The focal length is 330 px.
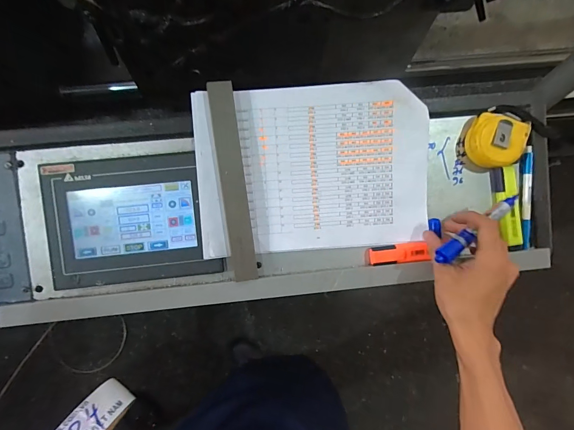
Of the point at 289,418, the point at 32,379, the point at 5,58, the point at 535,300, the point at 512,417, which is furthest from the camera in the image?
the point at 535,300

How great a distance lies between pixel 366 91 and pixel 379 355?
1.16 meters

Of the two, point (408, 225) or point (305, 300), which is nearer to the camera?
point (408, 225)

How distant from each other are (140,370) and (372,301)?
3.082ft

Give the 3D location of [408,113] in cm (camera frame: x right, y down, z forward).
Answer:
(15.6, -13.0, 42.8)

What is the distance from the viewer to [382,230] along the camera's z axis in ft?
1.47

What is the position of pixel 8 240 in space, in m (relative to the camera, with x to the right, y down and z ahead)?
(-0.356, 0.032, 0.401)

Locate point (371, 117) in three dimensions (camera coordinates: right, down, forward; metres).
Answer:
(0.109, -0.127, 0.430)

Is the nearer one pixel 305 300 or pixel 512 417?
pixel 512 417

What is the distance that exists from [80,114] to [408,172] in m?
0.85

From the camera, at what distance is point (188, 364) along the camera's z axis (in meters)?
1.23

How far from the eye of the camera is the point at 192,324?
4.209ft

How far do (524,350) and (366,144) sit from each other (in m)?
1.40

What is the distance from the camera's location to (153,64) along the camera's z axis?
70.0 cm

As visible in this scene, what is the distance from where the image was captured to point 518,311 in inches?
54.09

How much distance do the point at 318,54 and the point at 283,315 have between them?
3.199ft

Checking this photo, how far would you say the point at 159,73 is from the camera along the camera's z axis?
0.73 meters

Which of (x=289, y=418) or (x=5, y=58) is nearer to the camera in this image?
(x=289, y=418)

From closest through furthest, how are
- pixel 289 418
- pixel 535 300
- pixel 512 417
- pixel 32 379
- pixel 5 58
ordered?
pixel 512 417 → pixel 289 418 → pixel 5 58 → pixel 32 379 → pixel 535 300

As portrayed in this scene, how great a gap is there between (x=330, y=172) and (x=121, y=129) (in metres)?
0.28

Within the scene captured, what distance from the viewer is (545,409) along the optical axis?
130.9 centimetres

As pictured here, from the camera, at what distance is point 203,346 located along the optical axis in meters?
1.26

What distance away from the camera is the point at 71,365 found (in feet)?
3.75
